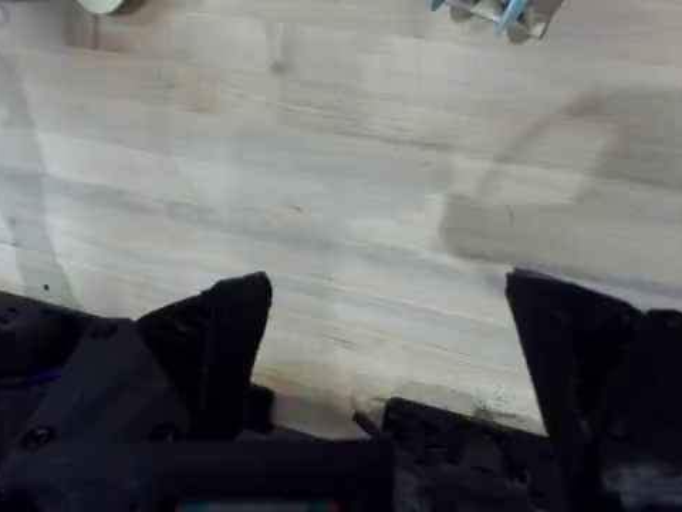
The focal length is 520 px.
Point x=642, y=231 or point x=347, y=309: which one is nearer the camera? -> point x=642, y=231
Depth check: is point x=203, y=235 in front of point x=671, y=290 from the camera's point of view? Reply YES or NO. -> NO
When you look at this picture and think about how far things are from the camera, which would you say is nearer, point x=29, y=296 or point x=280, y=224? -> point x=280, y=224
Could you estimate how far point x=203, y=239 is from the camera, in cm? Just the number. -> 55.0
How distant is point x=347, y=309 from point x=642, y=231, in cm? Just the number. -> 27.3
